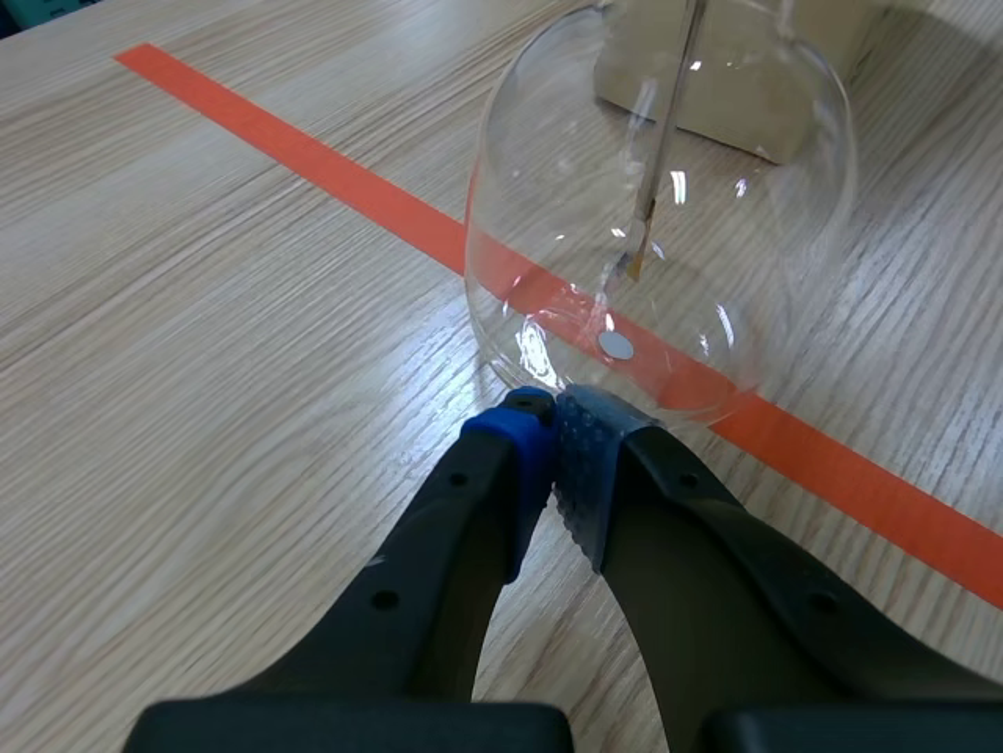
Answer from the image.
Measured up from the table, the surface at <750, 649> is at 8.0 centimeters.
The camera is 15.5 centimeters above the table.
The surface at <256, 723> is 10.6 centimeters above the table.
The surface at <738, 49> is 3.6 centimeters above the table.
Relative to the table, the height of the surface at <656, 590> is 6.0 centimeters.
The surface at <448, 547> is 8.2 centimeters above the table.
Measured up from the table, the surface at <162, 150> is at 0.0 centimeters.
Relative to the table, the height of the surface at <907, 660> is 9.2 centimeters.
